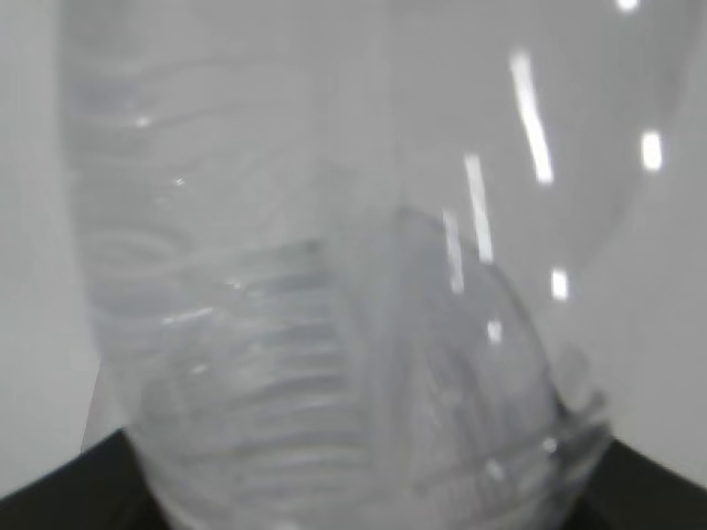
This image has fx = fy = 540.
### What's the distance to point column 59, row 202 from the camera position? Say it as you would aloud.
forty-four centimetres

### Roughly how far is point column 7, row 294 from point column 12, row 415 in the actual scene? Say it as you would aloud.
eight centimetres

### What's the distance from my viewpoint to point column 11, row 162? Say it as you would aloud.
thirty-nine centimetres

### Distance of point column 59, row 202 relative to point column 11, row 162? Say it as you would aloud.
six centimetres

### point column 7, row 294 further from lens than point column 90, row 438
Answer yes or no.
no

